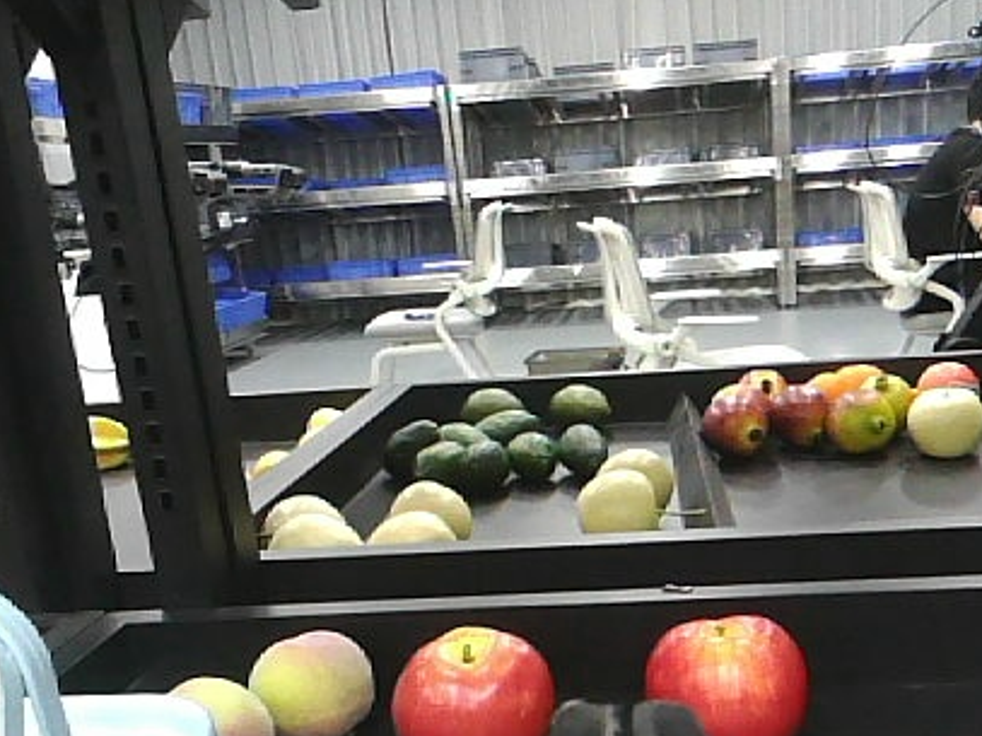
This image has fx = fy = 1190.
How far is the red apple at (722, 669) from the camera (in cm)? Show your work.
Real size ≈ 9.5 cm
Opposite edges: (675, 627), (795, 733)
Apparent size = sqrt((795 - 675)^2 + (733 - 627)^2) = 160 px
Distance from the camera = focal length * real size / apparent size = 1190 * 9.5 / 160 = 70.7 cm
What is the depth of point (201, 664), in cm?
85.5
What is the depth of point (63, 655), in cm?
80.7
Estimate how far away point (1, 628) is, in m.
0.383
